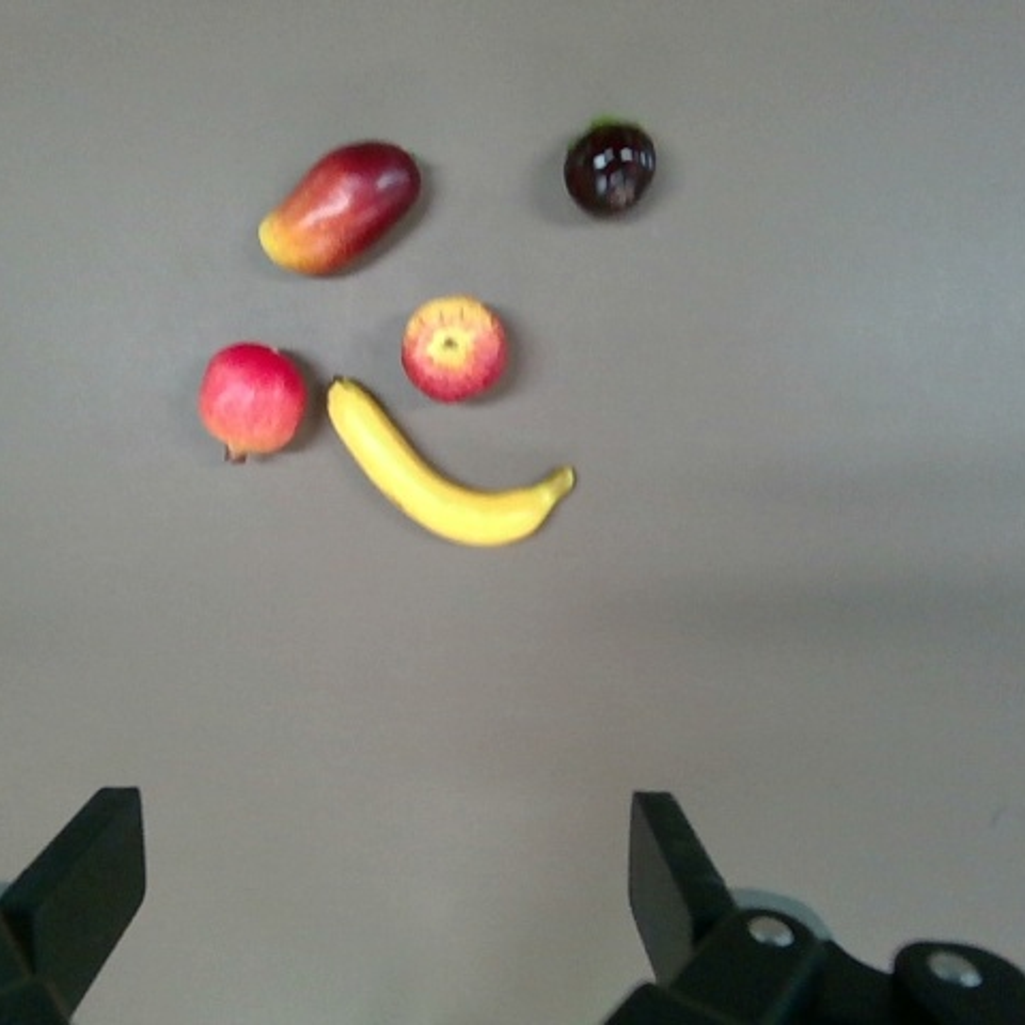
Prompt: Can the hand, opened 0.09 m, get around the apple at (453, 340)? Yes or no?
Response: Yes.

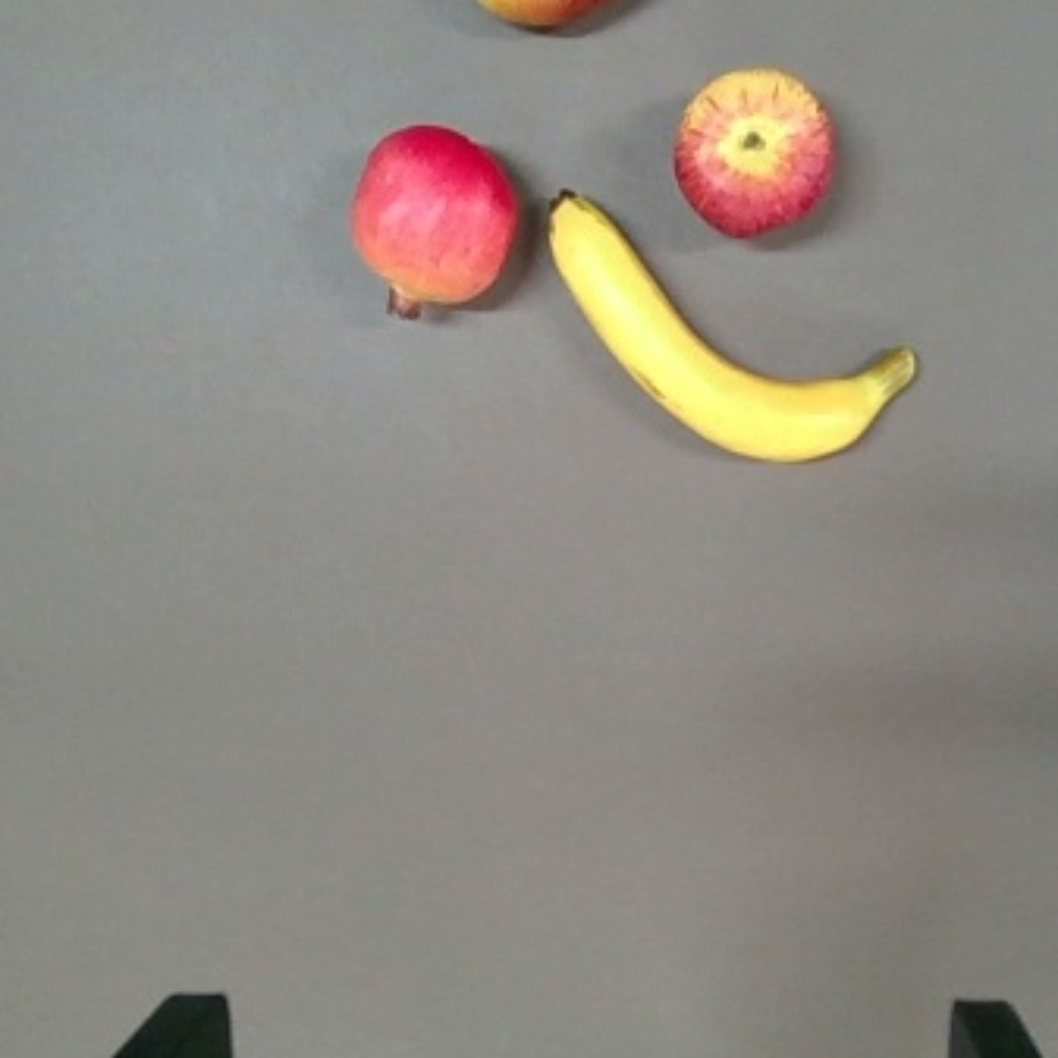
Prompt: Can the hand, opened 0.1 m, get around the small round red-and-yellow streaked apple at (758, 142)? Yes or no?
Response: Yes.

